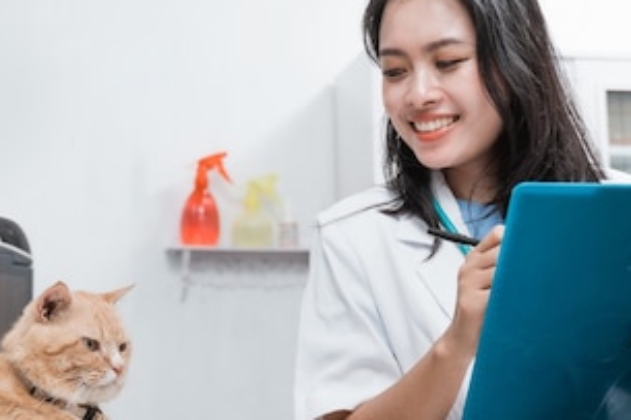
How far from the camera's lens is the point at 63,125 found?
2793mm

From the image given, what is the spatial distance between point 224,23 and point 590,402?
224 centimetres

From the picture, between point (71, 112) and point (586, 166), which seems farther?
point (71, 112)

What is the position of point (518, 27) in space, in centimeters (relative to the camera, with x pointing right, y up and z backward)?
(24, 22, -124)

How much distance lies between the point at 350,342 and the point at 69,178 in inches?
72.0

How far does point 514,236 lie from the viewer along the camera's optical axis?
2.51ft

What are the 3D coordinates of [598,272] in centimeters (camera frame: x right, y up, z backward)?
(21, -5, -81)

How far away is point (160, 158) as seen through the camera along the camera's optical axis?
2857 mm

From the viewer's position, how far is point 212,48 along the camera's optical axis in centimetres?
294

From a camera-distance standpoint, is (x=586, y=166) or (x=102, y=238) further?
(x=102, y=238)

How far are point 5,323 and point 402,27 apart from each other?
0.84 m

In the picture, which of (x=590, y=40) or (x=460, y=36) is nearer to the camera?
(x=460, y=36)

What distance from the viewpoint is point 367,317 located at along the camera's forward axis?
116 cm

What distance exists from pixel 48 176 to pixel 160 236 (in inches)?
13.7

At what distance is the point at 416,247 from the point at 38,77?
1855mm

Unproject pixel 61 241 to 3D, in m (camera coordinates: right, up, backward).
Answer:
(-0.69, -0.09, -2.76)

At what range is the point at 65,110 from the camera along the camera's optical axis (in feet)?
9.18

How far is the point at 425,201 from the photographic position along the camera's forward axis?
4.12ft

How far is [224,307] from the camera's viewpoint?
9.41 ft

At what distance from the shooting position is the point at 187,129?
9.49 ft

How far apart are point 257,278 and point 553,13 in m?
1.22
